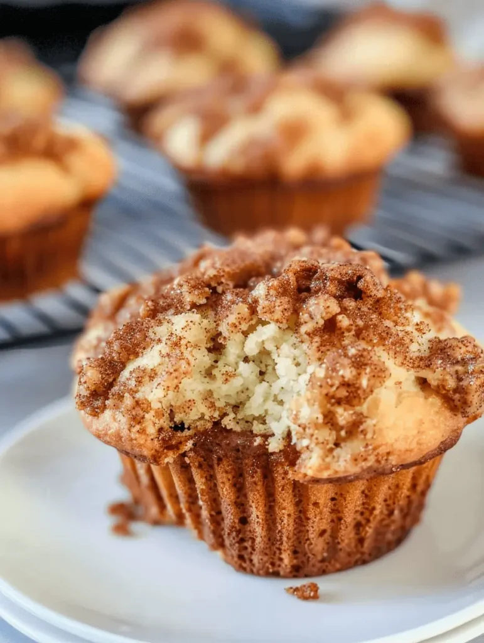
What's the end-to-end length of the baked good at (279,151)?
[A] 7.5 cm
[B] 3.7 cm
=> A
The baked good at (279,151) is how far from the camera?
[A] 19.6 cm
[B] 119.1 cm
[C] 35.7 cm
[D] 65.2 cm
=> C
